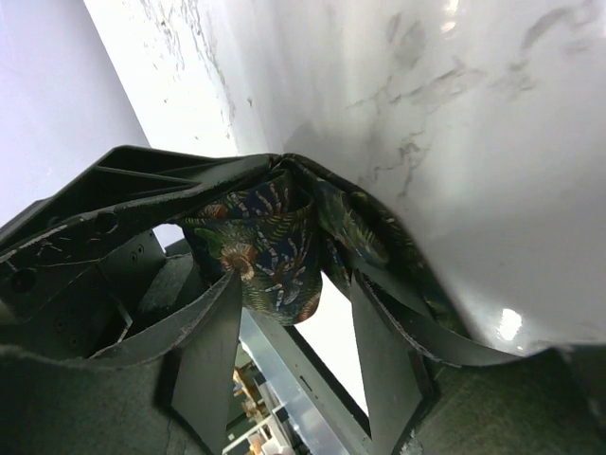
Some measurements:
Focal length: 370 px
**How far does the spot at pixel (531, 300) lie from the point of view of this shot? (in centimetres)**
9.6

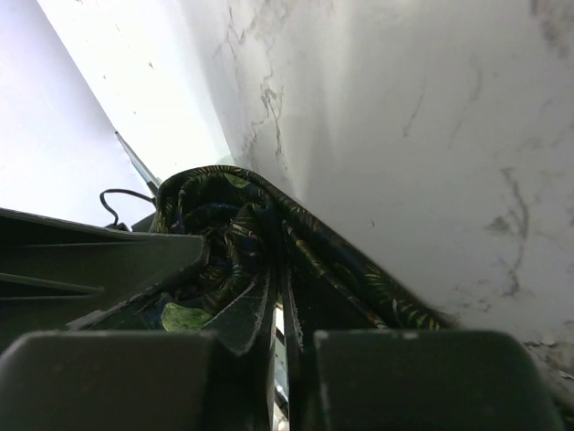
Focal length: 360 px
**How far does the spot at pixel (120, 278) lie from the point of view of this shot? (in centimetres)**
11.3

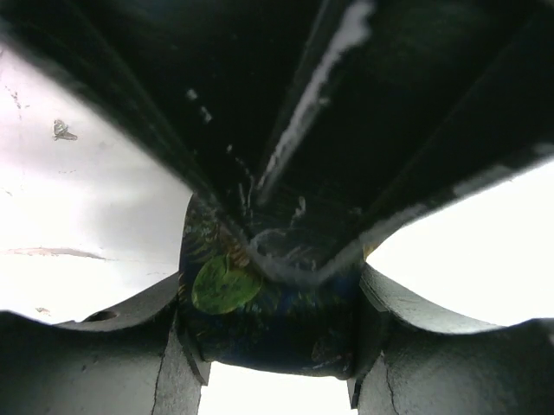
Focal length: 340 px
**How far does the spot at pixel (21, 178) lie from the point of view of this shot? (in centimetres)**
13.7

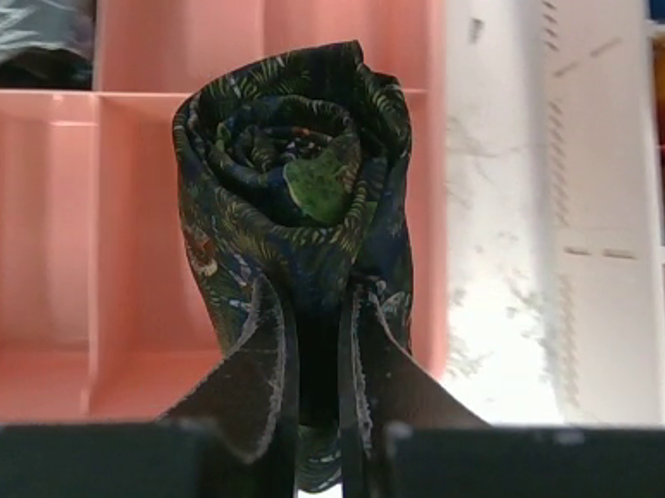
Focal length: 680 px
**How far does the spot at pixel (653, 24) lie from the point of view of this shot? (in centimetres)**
23.4

